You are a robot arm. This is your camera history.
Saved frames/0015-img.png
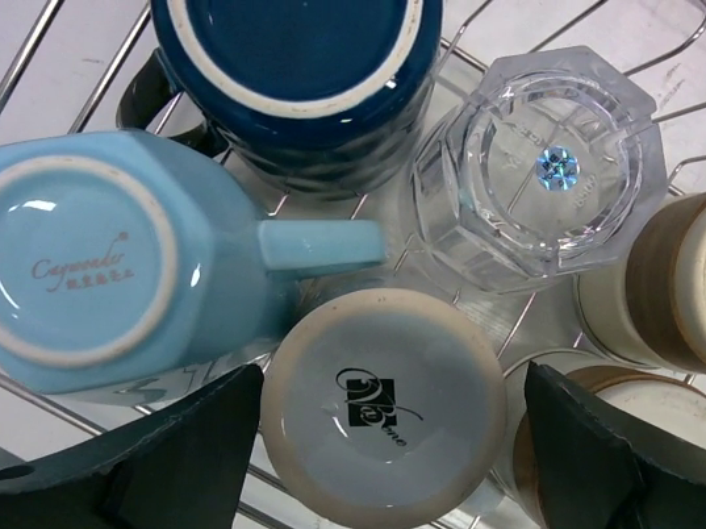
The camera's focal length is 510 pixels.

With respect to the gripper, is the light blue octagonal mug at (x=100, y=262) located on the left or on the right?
left
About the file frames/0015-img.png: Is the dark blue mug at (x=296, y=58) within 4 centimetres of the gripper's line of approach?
no
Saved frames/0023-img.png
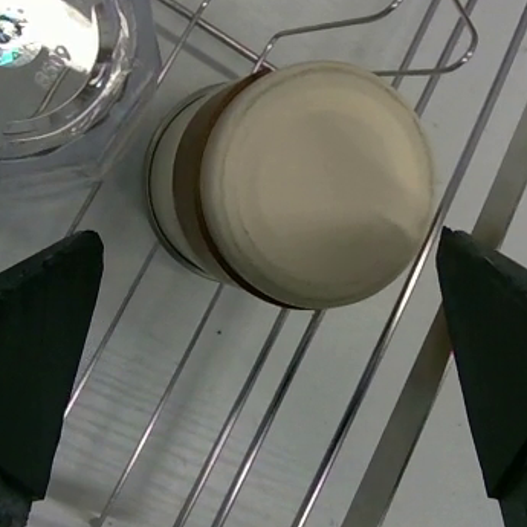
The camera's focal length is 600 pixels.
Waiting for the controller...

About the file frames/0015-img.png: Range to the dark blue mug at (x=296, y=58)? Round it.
14 centimetres
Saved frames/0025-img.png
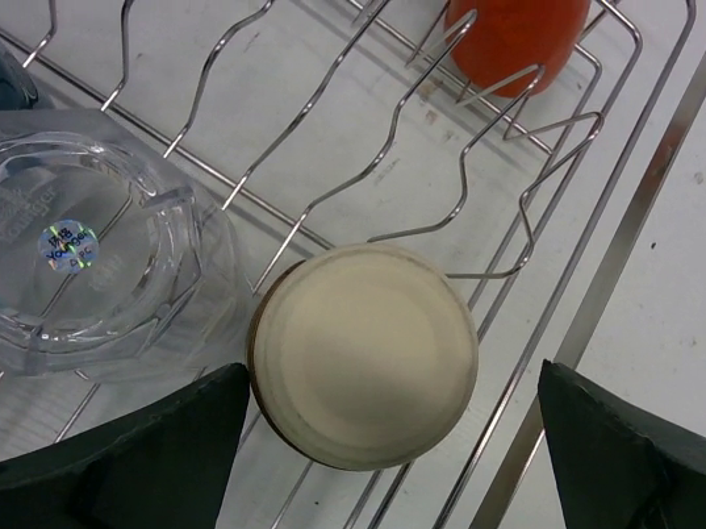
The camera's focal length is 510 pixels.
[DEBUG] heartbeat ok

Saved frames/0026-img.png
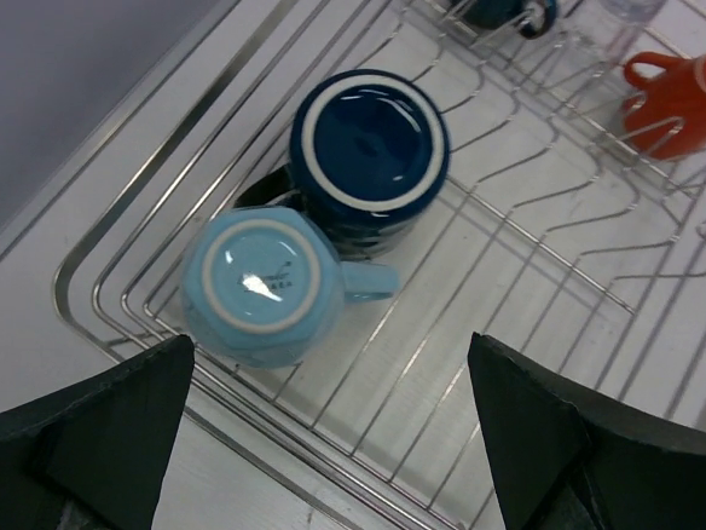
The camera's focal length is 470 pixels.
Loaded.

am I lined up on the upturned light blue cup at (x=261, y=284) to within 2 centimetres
no
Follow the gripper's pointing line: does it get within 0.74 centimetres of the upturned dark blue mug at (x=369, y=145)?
no
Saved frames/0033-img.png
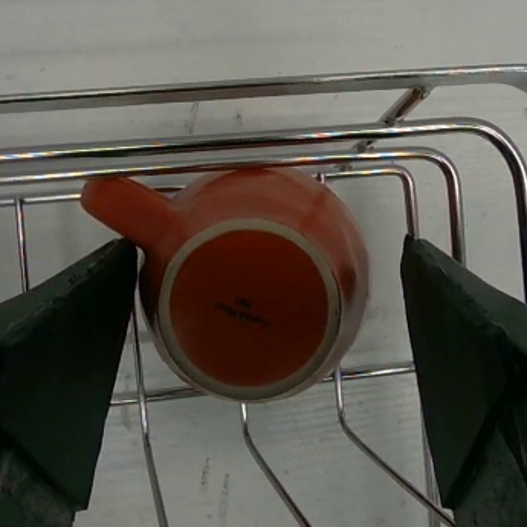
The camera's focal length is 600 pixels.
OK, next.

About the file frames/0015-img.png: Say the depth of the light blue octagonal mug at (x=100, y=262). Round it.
11 centimetres
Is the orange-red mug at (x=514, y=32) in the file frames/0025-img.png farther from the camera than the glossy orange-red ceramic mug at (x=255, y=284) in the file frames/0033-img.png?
yes
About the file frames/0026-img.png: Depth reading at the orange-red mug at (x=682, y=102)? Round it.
31 centimetres
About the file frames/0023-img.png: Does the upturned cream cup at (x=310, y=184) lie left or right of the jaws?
right
